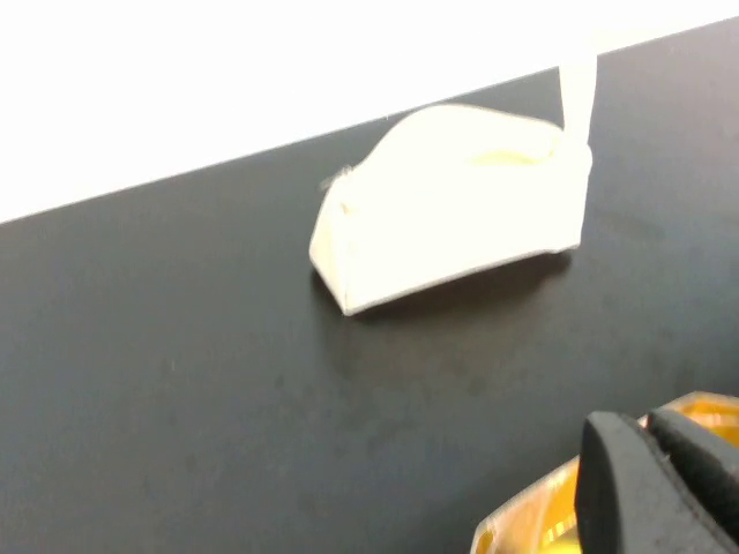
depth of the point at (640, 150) The depth of the point at (640, 150) is 25.3 inches.
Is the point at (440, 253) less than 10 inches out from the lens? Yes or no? no
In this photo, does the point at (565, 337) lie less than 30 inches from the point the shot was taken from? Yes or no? yes
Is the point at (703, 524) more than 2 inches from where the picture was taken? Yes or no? yes
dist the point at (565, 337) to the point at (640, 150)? The direct distance between the point at (565, 337) and the point at (640, 150) works out to 10.4 inches.
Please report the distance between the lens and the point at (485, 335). From the lens, the point at (485, 335) is about 18.3 inches away.
